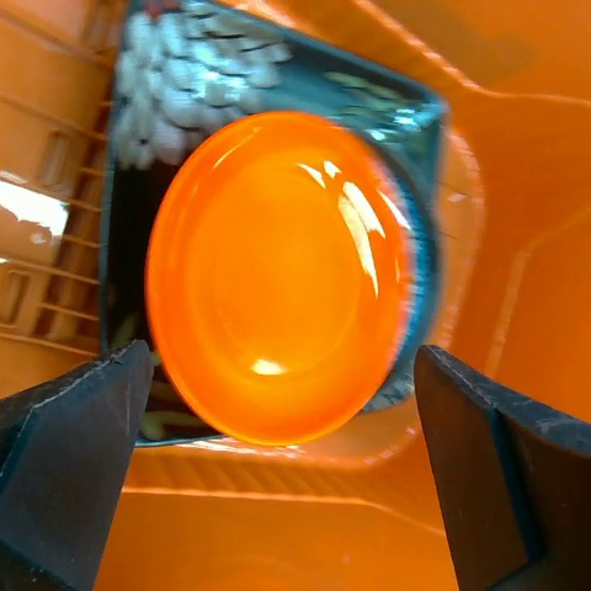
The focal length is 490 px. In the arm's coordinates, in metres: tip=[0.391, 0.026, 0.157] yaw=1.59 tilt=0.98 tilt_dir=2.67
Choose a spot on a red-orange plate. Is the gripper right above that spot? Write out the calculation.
Red-orange plate: pixel (280, 265)
Spot straight below the gripper: (203, 333)
Offset right in the image ≈ 0.038 m
Offset up in the image ≈ 0.027 m
Image right, in the arm's axes = (cos(yaw), sin(yaw)) = (cos(1.59), sin(1.59)) = (-0.019, 1.000)
Image up, in the arm's axes = (-sin(yaw), cos(yaw)) = (-1.000, -0.019)
Move = offset right · image right + offset up · image up = 0.038 · (-0.019, 1.000) + 0.027 · (-1.000, -0.019) = (-0.028, 0.037) m
Target = tip + move = (0.391, 0.026) + (-0.028, 0.037) = (0.363, 0.063) m
Distance to move = √((-0.028)² + 0.037²) = 0.046 m
Lined up (within 0.02 m)? 0.046 ≥ 0.02, so no
